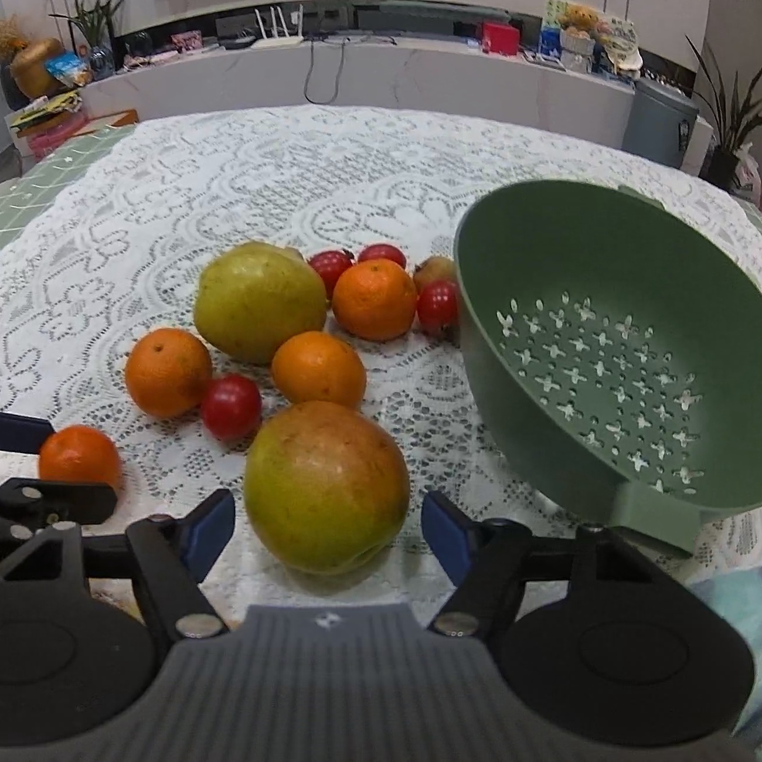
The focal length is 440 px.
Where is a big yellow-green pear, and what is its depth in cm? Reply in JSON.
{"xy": [258, 301], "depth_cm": 20.2}
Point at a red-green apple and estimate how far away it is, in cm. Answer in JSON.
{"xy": [326, 486], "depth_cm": 12.5}
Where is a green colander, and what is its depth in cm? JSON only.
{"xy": [630, 364], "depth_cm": 22.7}
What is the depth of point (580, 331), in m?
0.243
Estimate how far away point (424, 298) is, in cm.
23.3
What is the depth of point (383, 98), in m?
1.388
